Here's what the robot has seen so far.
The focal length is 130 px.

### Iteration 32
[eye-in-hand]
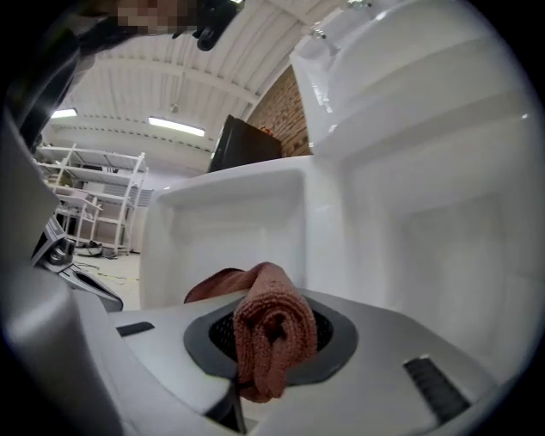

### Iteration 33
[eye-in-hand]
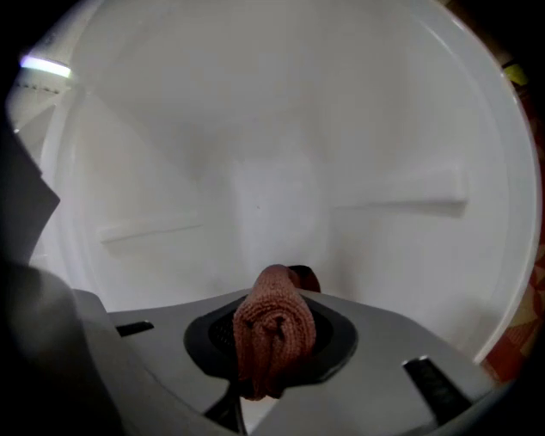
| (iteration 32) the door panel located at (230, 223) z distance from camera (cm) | 17.5 |
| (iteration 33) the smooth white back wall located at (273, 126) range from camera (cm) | 16.0 |
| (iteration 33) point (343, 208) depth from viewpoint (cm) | 14.9 |
